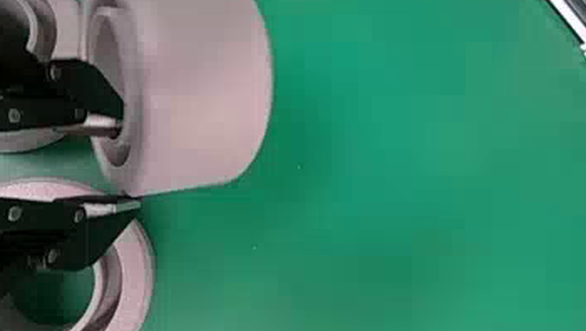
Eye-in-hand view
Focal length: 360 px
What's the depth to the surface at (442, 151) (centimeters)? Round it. 30 cm
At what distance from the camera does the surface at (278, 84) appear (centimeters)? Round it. 27 cm
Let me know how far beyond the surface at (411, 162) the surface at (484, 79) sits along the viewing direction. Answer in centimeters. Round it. 4 cm
